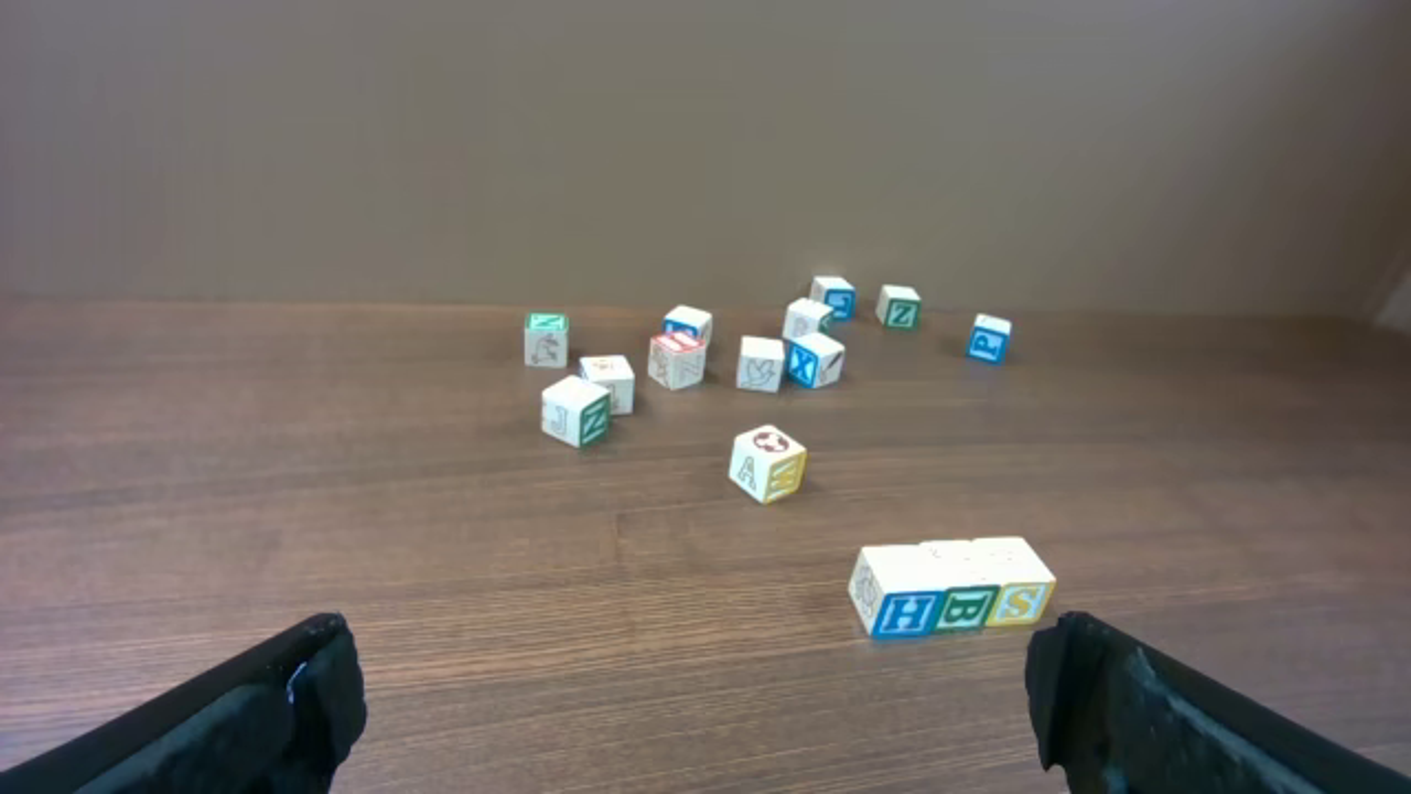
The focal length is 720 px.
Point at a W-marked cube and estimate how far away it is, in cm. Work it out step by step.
Pixel: (576, 398)
Endpoints: (576, 378), (576, 446)
Apparent span = 446 - 378 = 68 px
Actual span ≈ 4.2 cm
Distance from the camera = focal length × actual span / apparent span = 720 × 4.2 / 68 = 44.5 cm
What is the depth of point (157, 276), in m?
0.535
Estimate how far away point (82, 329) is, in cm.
49.0
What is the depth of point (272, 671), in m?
0.077
